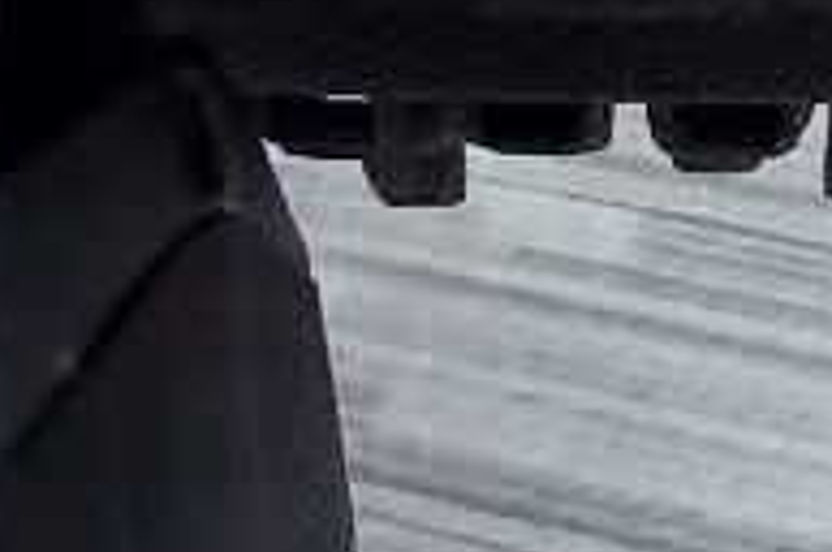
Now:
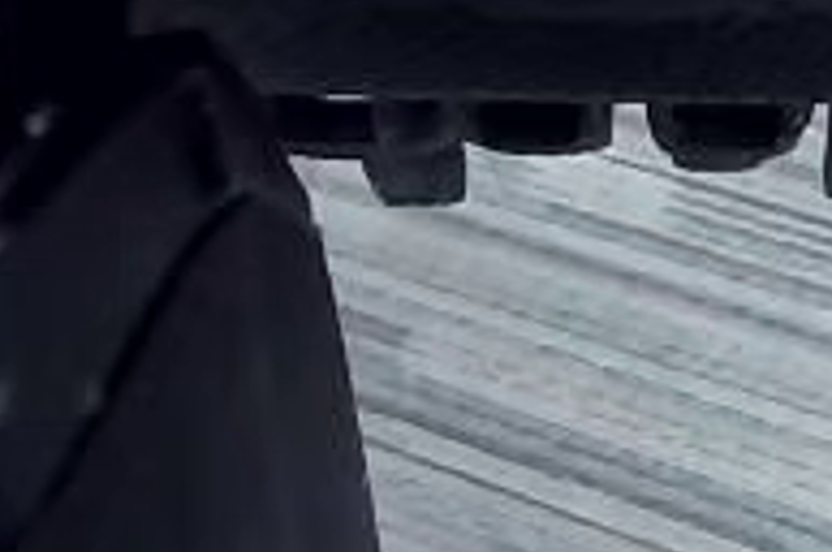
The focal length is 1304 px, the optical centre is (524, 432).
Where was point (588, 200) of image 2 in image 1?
[558, 240]
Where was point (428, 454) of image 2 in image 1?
[414, 517]
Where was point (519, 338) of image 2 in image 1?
[494, 386]
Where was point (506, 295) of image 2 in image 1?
[476, 343]
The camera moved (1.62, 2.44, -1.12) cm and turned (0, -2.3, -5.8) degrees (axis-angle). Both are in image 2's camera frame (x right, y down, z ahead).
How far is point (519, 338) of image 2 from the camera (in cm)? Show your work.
In image 1: (494, 386)
Lens distortion: small
Corrected for the turn = (494, 386) rotated by (0, 2.3, 5.8) degrees = (551, 386)
Disparity in y = 386 − 338 = 48 px
Pixels from centre = 386 − 432 = -46 px
Depth = (focal length × move down − pixels from centre × move ahead) ÷ disparity = (1304 × 2.44 − (-46) × (-1.12)) ÷ 48 = (3181.76 − 51.52) ÷ 48 = 3130.24 ÷ 48 = 65.2 cm
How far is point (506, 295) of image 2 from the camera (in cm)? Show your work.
In image 1: (476, 343)
Lens distortion: small
Corrected for the turn = (476, 343) rotated by (0, 2.3, 5.8) degrees = (538, 341)
Disparity in y = 341 − 295 = 46 px
Pixels from centre = 341 − 432 = -91 px
Depth = (focal length × move down − pixels from centre × move ahead) ÷ disparity = (1304 × 2.44 − (-91) × (-1.12)) ÷ 46 = (3181.76 − 101.92) ÷ 46 = 3079.84 ÷ 46 = 67.0 cm
